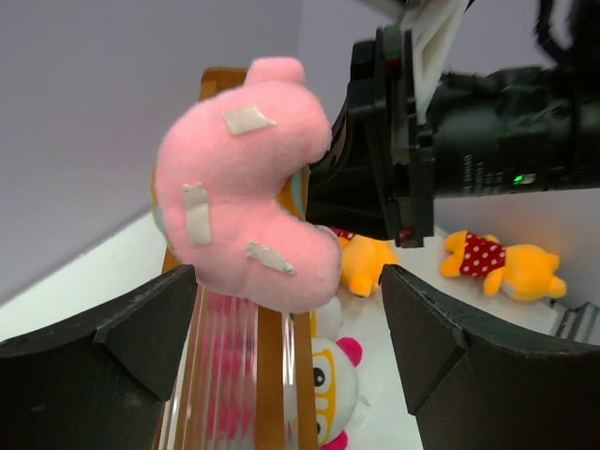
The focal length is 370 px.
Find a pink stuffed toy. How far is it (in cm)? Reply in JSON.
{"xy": [230, 155], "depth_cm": 13.3}
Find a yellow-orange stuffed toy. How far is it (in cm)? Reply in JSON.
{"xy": [521, 271], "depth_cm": 62.4}
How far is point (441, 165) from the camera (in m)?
0.164
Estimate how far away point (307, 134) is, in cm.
13.1
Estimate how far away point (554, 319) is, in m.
0.657
